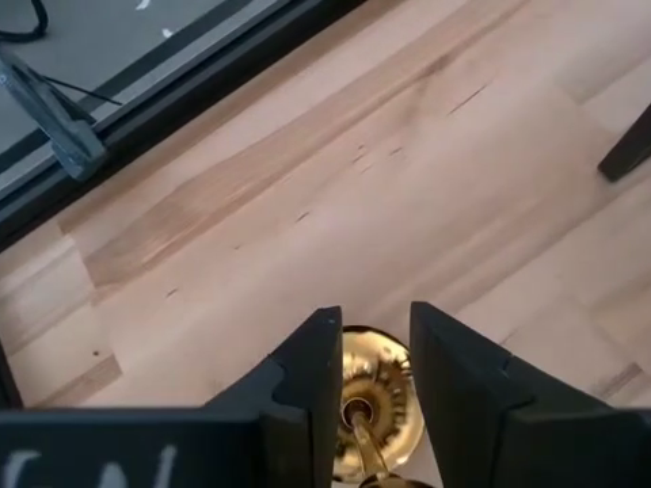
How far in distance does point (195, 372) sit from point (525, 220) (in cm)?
17.5

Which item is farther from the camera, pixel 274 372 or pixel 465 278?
pixel 465 278

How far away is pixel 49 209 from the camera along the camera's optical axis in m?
0.257

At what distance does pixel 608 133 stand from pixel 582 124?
0.013 m

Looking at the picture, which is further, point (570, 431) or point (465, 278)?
point (465, 278)

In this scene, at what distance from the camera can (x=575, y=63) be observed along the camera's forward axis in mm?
224

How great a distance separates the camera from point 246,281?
0.736 ft

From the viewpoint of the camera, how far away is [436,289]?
0.204 metres

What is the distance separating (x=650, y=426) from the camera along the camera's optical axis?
3.5cm

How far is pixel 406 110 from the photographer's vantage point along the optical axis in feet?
0.773

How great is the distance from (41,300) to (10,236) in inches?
1.79

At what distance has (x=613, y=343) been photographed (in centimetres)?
18.3

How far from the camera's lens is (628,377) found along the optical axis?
0.178 meters

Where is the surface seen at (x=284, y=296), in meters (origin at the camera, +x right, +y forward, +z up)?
(-0.020, 0.218, -0.026)

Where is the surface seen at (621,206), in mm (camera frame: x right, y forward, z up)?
(138, 199, 17)

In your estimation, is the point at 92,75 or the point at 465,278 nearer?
the point at 465,278

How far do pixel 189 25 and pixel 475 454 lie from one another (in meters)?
1.595

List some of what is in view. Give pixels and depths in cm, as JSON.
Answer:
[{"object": "shiny gold candle stick holder", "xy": [370, 405], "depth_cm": 18.4}]
